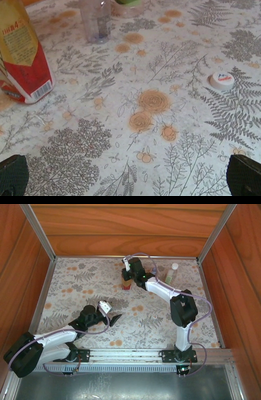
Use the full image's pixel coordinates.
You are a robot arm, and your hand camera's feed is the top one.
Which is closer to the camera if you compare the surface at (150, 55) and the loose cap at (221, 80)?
the loose cap at (221, 80)
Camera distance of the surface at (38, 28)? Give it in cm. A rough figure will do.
45 cm
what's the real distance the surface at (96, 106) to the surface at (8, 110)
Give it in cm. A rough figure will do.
12 cm
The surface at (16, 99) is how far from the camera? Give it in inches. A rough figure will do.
11 in
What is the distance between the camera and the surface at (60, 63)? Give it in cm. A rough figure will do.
36 cm
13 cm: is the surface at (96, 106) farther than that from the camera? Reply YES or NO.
YES
